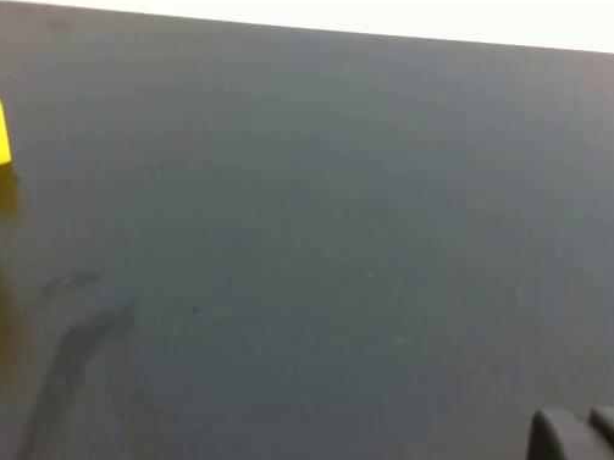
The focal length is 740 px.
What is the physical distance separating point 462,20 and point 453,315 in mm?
342

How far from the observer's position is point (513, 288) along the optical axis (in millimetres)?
373

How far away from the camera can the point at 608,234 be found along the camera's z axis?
1.370ft

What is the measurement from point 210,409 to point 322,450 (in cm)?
4.8

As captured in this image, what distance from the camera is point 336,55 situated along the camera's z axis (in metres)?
0.55

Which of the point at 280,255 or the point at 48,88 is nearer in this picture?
the point at 280,255

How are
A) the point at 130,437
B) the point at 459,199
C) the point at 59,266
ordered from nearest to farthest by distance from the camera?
the point at 130,437, the point at 59,266, the point at 459,199

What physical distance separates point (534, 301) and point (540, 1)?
0.34 meters

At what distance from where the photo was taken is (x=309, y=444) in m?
0.29

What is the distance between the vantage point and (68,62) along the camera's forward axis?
0.49 meters

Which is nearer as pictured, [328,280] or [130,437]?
[130,437]

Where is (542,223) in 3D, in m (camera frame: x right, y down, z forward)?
(0.131, -0.003, 0.417)

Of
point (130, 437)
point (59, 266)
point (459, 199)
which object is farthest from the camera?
point (459, 199)

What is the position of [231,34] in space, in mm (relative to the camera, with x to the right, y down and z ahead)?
(-57, -146, 556)

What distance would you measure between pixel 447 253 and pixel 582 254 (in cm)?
7.5

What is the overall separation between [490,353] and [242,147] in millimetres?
192

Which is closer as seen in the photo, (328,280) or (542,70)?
(328,280)

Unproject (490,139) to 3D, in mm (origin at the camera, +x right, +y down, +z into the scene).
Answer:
(117, -58, 482)

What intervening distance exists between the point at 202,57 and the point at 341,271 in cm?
22.9

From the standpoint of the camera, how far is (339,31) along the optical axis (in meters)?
0.60

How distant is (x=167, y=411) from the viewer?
28.9 cm

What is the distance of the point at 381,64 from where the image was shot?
548mm

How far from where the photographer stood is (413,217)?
0.41m
